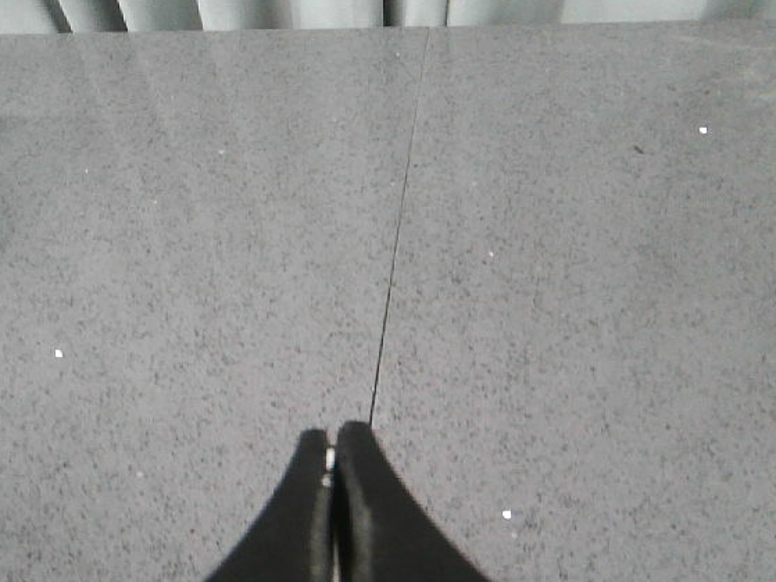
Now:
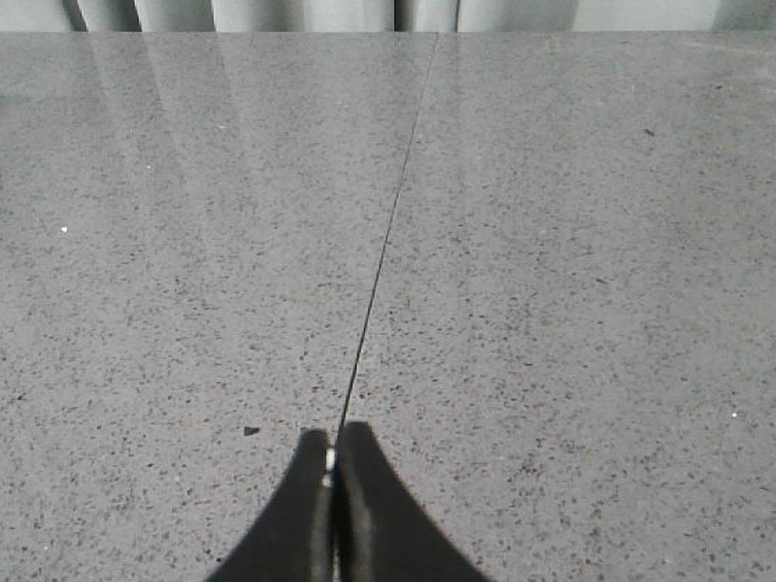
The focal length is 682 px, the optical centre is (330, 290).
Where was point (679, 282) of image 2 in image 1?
[665, 323]
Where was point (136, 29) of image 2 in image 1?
[122, 28]
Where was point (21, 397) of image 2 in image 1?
[66, 466]
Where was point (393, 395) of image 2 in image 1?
[407, 453]
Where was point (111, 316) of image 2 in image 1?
[139, 375]
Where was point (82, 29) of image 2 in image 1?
[67, 30]
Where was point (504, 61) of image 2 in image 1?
[496, 63]
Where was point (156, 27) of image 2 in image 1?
[141, 24]
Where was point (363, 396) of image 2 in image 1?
hidden
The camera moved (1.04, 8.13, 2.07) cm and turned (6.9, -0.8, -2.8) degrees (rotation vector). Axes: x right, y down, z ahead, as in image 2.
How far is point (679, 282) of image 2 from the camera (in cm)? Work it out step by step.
In image 1: (665, 323)
Lens distortion: small
Corrected for the turn = (665, 323) rotated by (-6.9, 0.8, 2.8) degrees = (678, 424)
Shift in y = 424 - 282 = 142 px
Pixels from centre = 424 - 290 = 134 px
Depth = (focal length · move down - pixels from centre · move ahead) / shift = (682 · 8.13 - 134 · 2.07) / 142 = (5544.66 - 277.38) / 142 = 5267.28 / 142 = 37.1 cm
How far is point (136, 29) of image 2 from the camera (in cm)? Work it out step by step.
In image 1: (122, 28)
Lens distortion: small
Corrected for the turn = (122, 28) rotated by (-6.9, 0.8, 2.8) degrees = (151, 110)
Shift in y = 110 - 29 = 81 px
Pixels from centre = 110 - 290 = -180 px
Depth = (focal length · move down - pixels from centre · move ahead) / shift = (682 · 8.13 - (-180) · 2.07) / 81 = (5544.66 - (-372.6)) / 81 = 5917.26 / 81 = 73.1 cm
